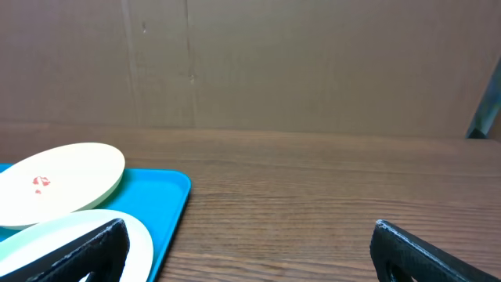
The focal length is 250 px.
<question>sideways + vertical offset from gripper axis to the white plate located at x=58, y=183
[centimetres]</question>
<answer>Left 30.4 centimetres; down 15.8 centimetres</answer>
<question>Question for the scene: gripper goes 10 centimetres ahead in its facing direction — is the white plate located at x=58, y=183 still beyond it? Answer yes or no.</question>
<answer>Yes</answer>
